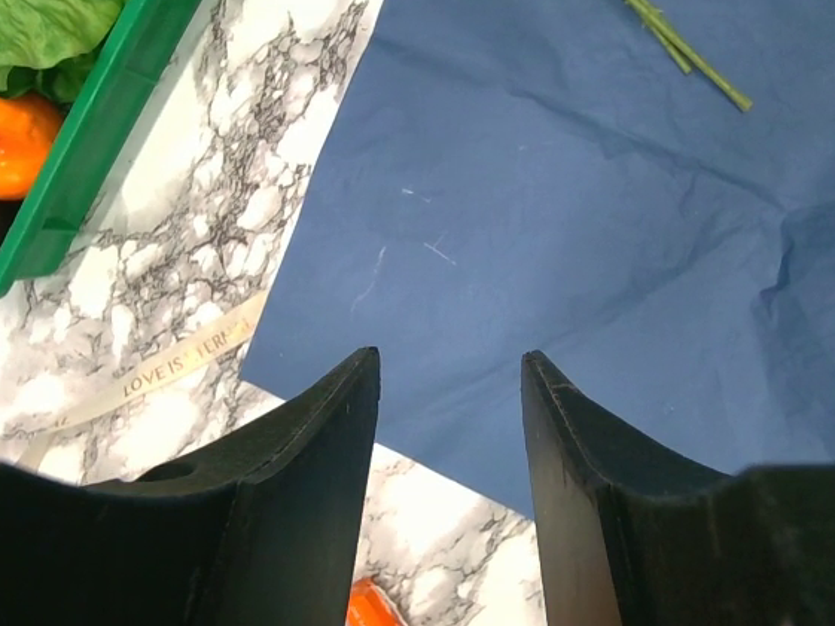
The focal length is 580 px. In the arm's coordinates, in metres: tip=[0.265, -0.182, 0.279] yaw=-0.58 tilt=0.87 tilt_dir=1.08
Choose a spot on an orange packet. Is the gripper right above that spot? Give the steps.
Orange packet: pixel (374, 616)
Going straight down, the gripper lands at: (505, 312)
Offset right in the picture ≈ -0.093 m
Offset up in the picture ≈ -0.216 m
Picture right, in the arm's axes = (cos(yaw), sin(yaw)) = (cos(-0.58), sin(-0.58)) = (0.836, -0.548)
Picture up, in the arm's axes = (-sin(yaw), cos(yaw)) = (0.548, 0.836)
Move = offset right × picture right + offset up × picture up = -0.093 × (0.836, -0.548) + (-0.216) × (0.548, 0.836) = (-0.196, -0.130) m
Goal = tip + move = (0.265, -0.182) + (-0.196, -0.130) = (0.069, -0.312) m
Distance to move = √((-0.196)² + (-0.130)²) = 0.235 m
Lined up (within 0.02 m)? 0.235 ≥ 0.02, so no
